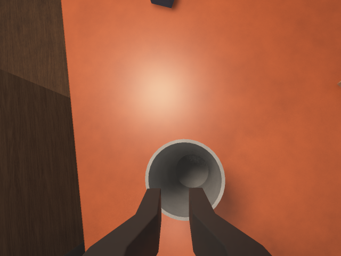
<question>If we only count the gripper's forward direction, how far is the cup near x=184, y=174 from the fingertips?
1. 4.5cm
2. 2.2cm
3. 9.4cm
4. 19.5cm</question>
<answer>4. 19.5cm</answer>
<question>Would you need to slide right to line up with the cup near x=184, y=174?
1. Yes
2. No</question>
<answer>1. Yes</answer>
